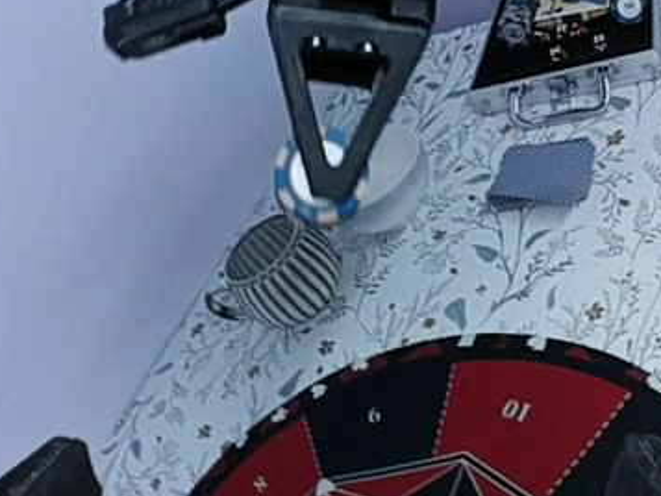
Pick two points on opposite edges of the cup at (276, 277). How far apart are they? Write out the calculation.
True span ≈ 10.9 cm
Edge pixels: (230, 251), (329, 307)
Span in pixels = √((329 - 230)² + (307 - 251)²) = 114 px
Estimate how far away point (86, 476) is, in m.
0.09
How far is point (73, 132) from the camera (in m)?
0.62
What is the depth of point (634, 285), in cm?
40.7
